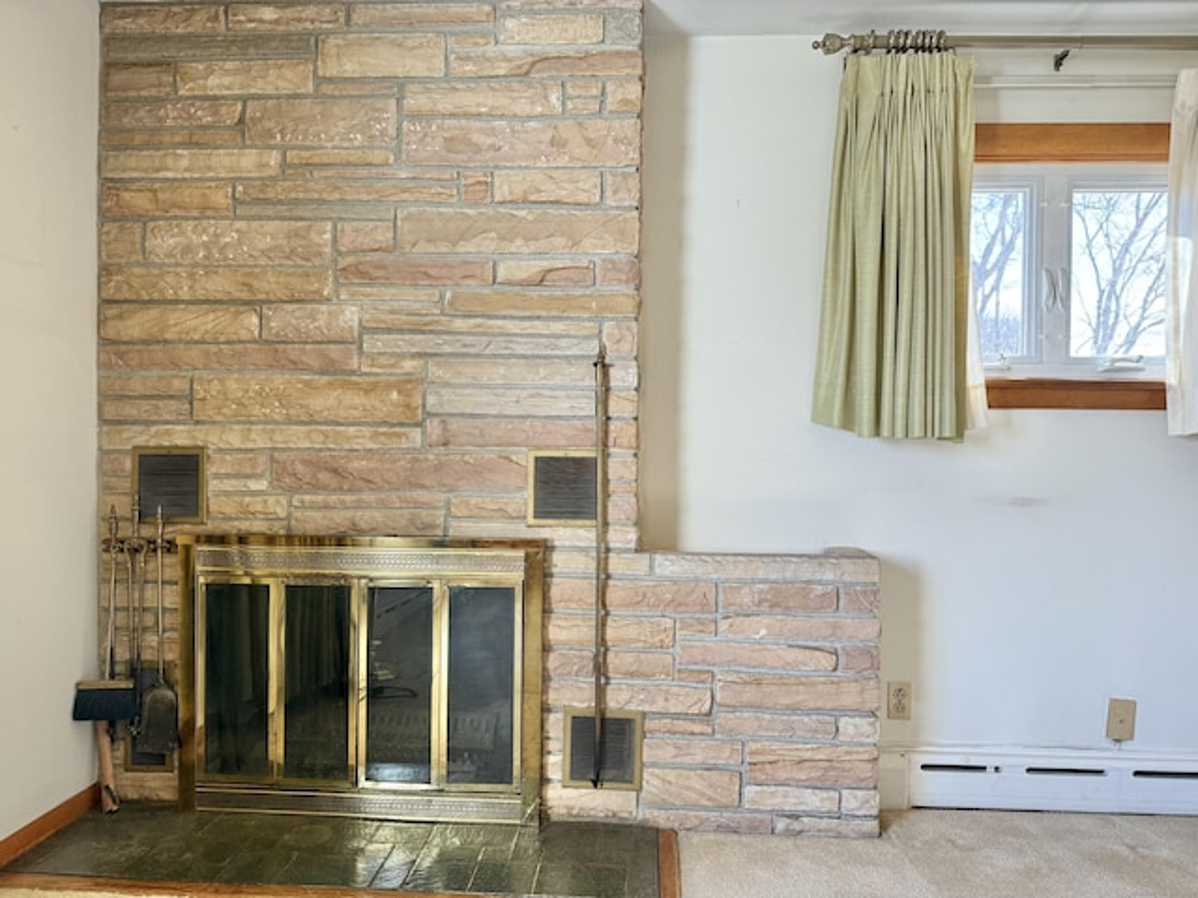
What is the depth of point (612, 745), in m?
2.312
